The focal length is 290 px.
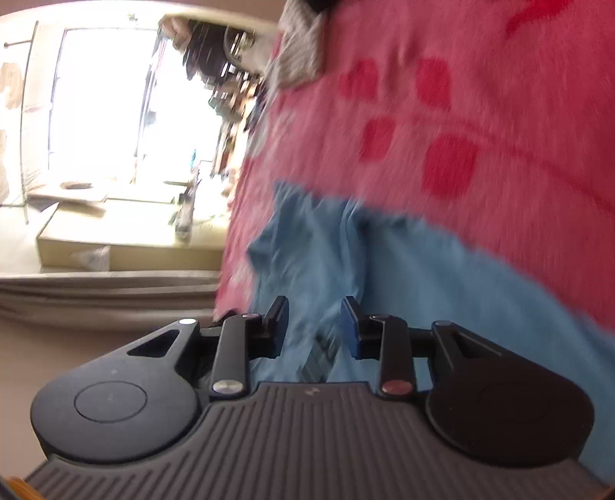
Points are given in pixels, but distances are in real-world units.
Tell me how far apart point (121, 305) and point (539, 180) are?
1.865 metres

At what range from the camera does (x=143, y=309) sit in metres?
1.492

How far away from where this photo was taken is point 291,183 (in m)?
0.350

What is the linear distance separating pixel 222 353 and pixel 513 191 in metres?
0.147

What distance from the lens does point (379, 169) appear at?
0.215 meters

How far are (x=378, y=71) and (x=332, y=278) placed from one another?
0.625ft

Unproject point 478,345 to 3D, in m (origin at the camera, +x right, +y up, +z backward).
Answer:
(0.049, -0.029, -0.073)

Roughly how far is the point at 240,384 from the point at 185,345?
0.024 meters

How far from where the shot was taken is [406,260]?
0.184 m

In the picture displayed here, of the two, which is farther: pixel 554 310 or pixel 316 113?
pixel 316 113

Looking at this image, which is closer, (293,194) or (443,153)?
(443,153)

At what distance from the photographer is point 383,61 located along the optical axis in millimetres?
209

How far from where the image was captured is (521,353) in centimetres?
10.3

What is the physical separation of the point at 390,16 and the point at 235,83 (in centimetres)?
170.3

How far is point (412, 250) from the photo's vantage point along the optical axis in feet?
0.593

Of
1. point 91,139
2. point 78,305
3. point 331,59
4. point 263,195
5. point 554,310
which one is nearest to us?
point 554,310

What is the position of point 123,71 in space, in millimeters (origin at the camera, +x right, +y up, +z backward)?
(-1946, 1830, -2000)

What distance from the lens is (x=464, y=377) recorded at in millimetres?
58

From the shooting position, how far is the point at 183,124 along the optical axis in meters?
2.555

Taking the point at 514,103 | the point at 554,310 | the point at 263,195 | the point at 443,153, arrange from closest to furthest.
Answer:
the point at 554,310, the point at 514,103, the point at 443,153, the point at 263,195

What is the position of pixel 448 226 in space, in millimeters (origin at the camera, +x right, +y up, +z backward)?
(79, 15, -156)

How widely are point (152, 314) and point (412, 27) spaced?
5.782 ft

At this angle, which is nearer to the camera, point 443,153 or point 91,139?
point 443,153
